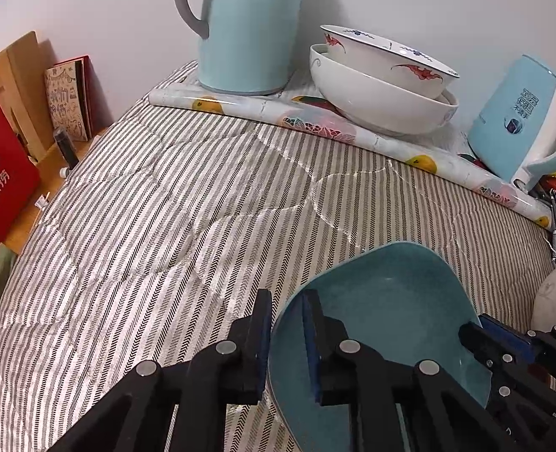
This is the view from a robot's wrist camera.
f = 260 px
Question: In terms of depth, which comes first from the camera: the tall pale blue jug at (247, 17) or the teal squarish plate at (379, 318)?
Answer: the teal squarish plate

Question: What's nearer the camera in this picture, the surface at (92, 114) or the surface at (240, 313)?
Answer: the surface at (240, 313)

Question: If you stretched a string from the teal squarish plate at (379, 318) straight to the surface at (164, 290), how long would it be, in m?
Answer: 0.146 m

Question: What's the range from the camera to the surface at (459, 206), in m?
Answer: 0.243 m

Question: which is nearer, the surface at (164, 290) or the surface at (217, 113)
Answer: the surface at (164, 290)

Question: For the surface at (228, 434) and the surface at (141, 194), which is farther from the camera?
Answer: the surface at (141, 194)

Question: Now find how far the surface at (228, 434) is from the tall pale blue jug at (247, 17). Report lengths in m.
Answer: 0.370 m

